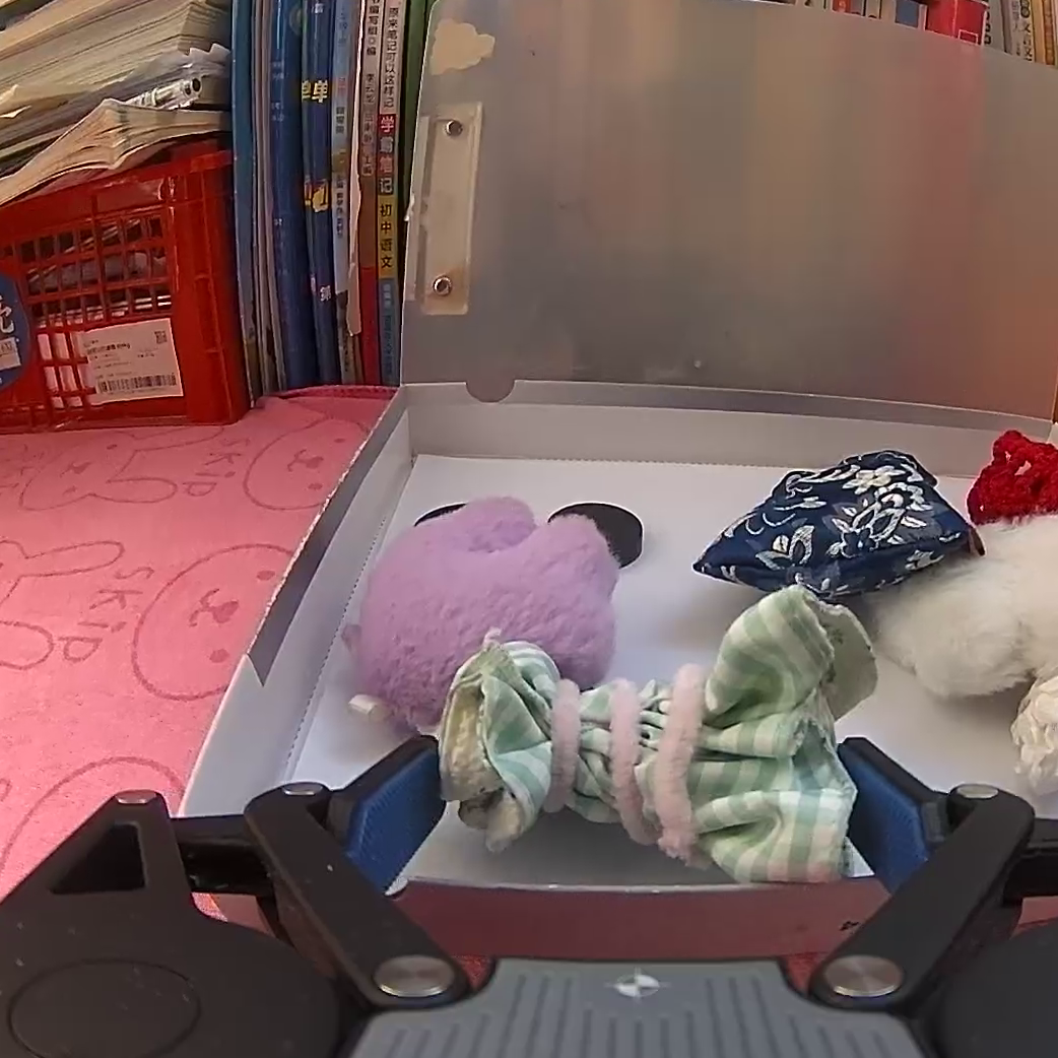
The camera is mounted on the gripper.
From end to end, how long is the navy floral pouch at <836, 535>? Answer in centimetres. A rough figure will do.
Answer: Roughly 8 centimetres.
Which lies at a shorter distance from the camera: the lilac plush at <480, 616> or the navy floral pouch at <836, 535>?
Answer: The lilac plush.
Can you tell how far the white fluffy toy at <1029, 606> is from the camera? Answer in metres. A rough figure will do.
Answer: Roughly 0.19 metres.
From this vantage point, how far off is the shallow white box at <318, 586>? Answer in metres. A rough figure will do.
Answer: Roughly 0.20 metres.
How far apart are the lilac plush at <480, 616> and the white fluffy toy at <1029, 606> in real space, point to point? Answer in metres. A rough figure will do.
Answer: Roughly 0.14 metres.
